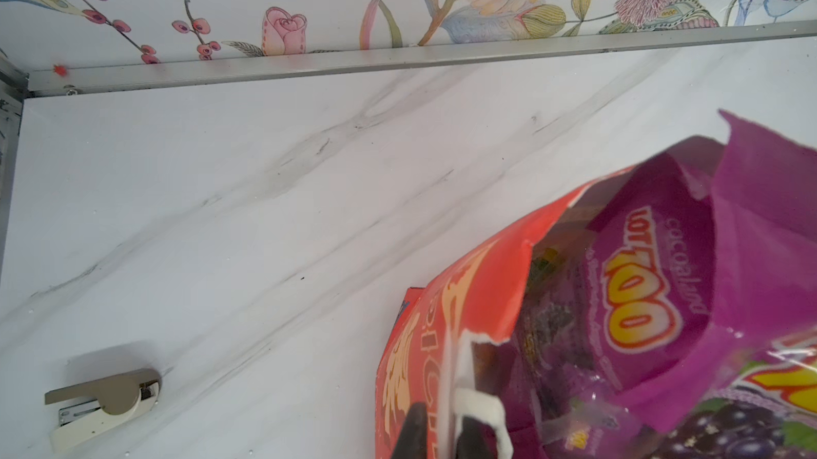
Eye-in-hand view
### Which direction, left or right, aligns the end effector with the small beige stapler at (124, 395)?
Left.

### What forward distance along the approach axis separates the fingertips from the small beige stapler at (124, 395)? A rough figure will do.
Approx. 111 mm.

